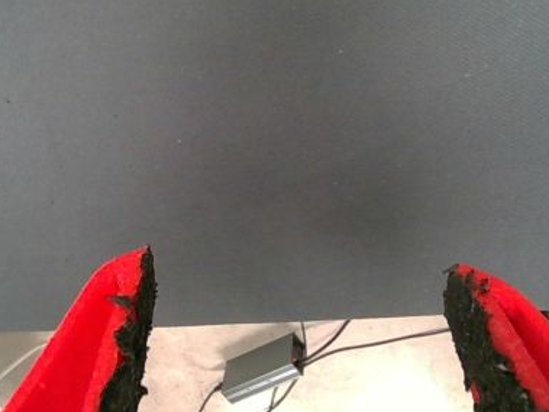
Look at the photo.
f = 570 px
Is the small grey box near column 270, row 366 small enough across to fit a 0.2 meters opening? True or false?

True.

